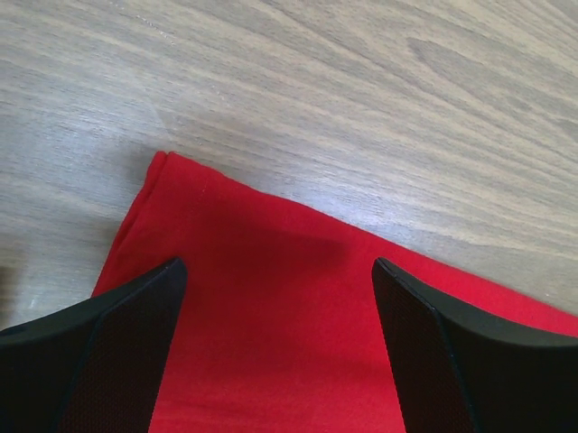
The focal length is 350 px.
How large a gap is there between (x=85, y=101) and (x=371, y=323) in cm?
16.6

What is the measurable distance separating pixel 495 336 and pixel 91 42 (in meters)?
0.162

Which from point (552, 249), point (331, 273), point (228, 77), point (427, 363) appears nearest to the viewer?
point (427, 363)

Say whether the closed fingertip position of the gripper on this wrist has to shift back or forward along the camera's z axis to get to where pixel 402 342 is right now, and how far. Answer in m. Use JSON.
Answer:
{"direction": "back", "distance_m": 0.039}

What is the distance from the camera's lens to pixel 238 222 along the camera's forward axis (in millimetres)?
157

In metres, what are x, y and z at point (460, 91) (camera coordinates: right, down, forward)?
(0.090, -0.069, 0.187)

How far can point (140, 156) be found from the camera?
14.5 centimetres

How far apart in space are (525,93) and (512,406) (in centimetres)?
20.2

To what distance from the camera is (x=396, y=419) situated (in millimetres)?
202

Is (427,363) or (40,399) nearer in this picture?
(40,399)

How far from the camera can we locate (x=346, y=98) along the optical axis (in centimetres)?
16.9

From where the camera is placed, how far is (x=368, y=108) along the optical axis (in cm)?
17.3

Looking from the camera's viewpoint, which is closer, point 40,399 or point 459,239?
point 40,399

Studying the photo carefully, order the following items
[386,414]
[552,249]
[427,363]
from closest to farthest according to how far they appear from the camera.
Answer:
[427,363] → [386,414] → [552,249]

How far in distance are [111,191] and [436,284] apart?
0.169 m

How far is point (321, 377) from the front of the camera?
18.1 cm

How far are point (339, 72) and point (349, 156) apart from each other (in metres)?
0.040

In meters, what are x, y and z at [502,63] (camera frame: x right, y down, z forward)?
(0.117, -0.087, 0.193)

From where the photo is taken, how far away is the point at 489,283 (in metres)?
0.209

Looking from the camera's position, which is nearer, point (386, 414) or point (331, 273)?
point (331, 273)

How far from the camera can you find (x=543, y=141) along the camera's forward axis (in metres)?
0.210

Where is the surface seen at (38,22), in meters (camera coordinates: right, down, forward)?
(-0.093, -0.073, 0.128)

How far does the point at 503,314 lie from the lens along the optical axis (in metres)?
0.215

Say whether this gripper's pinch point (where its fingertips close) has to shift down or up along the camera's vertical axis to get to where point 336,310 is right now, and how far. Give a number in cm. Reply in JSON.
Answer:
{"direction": "down", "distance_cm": 2.7}

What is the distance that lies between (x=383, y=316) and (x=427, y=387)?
0.147 ft

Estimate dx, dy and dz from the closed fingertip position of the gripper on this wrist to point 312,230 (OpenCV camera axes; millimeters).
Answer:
(17, -14, 19)

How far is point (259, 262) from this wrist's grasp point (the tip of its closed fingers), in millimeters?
16
